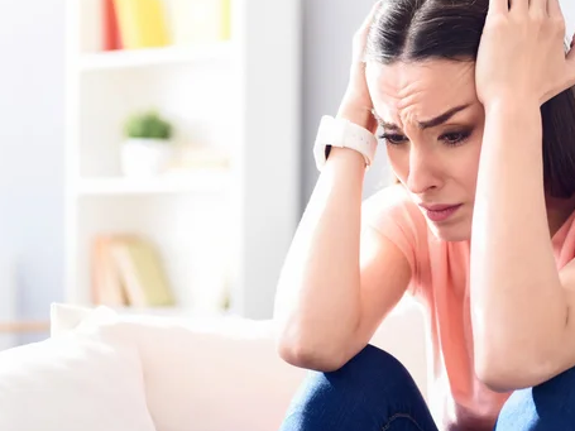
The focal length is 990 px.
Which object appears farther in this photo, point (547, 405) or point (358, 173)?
point (358, 173)

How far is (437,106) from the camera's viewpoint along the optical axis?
1309 mm

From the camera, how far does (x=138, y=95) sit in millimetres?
3547

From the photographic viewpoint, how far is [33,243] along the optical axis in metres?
4.00

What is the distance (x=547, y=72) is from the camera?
4.43 feet

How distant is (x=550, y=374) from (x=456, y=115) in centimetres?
37

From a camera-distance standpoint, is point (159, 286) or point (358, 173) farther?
point (159, 286)

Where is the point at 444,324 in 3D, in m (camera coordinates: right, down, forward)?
(0.25, 0.18, 1.59)

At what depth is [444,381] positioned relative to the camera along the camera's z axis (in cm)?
161

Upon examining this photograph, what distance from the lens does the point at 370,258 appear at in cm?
159

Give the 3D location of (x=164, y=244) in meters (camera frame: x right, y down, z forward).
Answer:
(-0.44, 0.10, 3.55)

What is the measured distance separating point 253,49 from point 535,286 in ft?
6.26

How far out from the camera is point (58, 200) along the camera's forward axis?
4015 millimetres

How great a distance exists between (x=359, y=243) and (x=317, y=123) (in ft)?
5.44

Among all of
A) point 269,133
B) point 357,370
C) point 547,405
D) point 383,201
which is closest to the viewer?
point 547,405

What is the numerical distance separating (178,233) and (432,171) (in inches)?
88.1

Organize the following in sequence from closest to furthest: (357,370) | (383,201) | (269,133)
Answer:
1. (357,370)
2. (383,201)
3. (269,133)

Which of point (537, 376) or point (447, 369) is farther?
point (447, 369)

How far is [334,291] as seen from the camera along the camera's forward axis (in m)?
1.43

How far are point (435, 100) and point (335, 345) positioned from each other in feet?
1.19

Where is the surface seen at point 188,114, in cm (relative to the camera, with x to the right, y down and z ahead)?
(-34, -35, 345)

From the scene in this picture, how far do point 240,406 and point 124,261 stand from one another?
176 centimetres

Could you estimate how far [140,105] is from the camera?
355cm
